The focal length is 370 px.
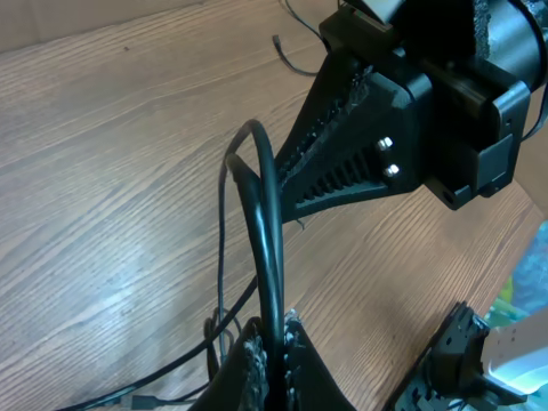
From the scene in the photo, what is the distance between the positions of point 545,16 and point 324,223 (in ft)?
1.625

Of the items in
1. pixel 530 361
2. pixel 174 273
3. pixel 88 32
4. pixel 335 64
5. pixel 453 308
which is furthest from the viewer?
pixel 453 308

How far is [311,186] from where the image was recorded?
0.175m

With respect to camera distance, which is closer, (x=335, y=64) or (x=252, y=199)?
(x=252, y=199)

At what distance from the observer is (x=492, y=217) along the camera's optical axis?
0.805 m

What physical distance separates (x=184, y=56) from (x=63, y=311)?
45.0cm

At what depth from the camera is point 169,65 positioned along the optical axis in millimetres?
634

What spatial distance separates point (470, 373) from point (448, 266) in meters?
0.291

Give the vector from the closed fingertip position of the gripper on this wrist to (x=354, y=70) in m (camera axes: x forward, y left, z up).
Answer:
(0.061, -0.034, 0.091)

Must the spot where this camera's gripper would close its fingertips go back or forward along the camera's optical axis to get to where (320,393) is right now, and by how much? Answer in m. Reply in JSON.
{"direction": "back", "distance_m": 0.036}

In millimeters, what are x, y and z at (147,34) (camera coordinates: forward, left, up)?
(641, 218, 295)

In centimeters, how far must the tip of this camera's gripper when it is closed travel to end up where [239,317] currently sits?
44.2

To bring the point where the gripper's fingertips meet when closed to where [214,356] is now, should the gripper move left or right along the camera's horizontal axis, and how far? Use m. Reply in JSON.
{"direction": "left", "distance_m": 0.077}

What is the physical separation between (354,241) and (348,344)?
0.557 ft

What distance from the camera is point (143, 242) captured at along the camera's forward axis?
50.8 centimetres

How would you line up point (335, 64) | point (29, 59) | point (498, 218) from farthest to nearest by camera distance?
point (498, 218), point (29, 59), point (335, 64)

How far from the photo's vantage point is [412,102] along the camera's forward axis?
0.141 metres

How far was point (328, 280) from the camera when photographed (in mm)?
592

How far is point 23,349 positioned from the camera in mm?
415

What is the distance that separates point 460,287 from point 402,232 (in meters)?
0.155

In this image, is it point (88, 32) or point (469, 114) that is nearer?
point (469, 114)

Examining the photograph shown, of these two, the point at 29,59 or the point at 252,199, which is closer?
the point at 252,199

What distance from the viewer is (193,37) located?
26.66 inches

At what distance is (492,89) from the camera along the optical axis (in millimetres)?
130

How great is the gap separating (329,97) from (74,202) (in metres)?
0.443

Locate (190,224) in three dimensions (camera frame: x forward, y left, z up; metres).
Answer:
(0.542, 0.122, -0.027)

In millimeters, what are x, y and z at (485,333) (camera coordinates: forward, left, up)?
(449, -261, -158)
